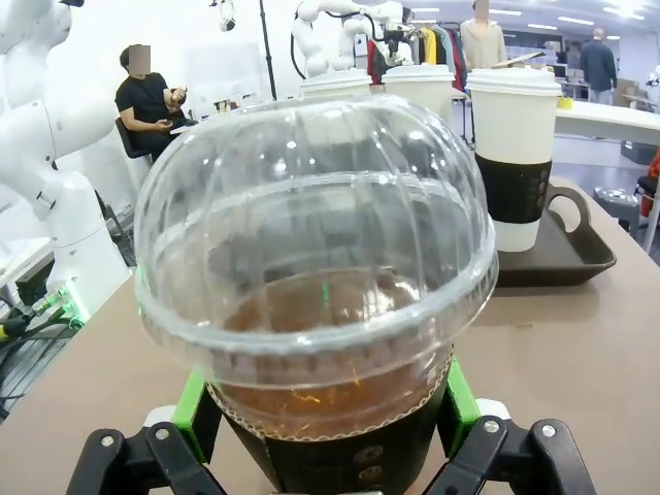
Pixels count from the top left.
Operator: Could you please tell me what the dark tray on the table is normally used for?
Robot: Carrying food and drinks
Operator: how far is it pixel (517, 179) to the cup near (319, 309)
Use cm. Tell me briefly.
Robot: Best guess: 28.5 centimeters.
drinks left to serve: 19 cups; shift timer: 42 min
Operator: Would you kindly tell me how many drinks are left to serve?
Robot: 19 cups
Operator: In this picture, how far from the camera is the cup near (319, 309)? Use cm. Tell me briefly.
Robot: 7.4 centimeters.
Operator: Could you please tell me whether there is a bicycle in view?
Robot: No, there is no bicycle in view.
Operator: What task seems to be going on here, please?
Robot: Gripping and moving a drink
